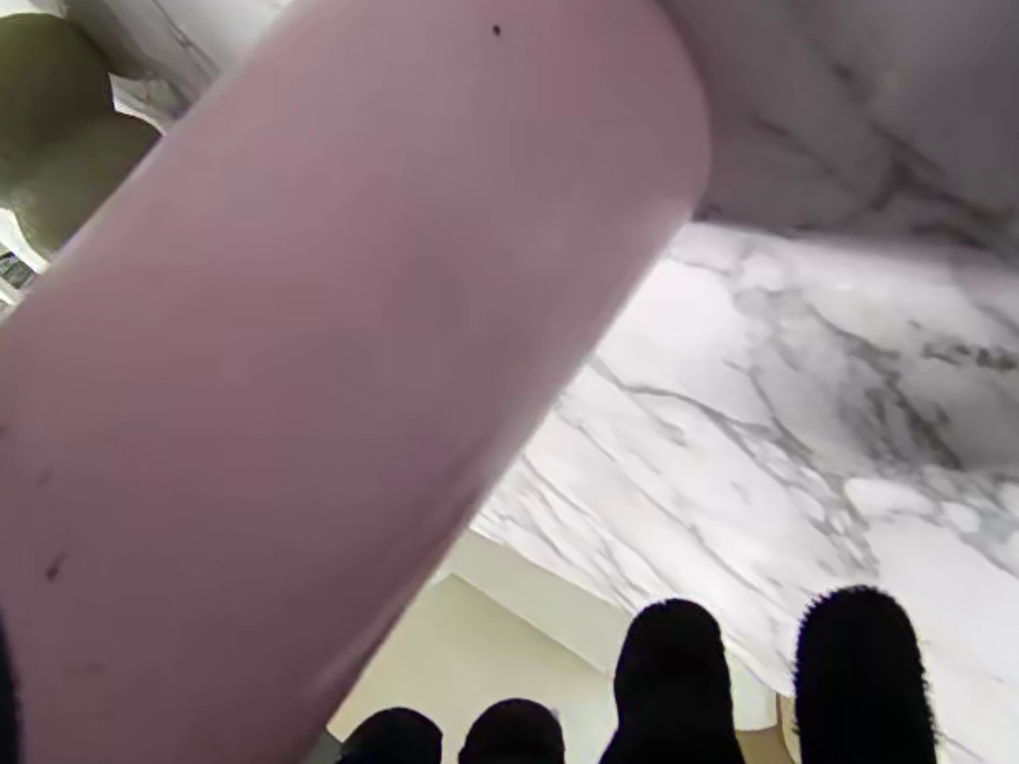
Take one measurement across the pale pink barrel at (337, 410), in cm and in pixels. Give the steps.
Actual span ≈ 5.5 cm
Edges: (87, 227), (473, 509)
Span in pixels = √((473 - 87)² + (509 - 227)²) = 478 px
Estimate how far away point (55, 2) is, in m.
0.252
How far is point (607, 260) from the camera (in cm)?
12.0
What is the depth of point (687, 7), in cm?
11.7
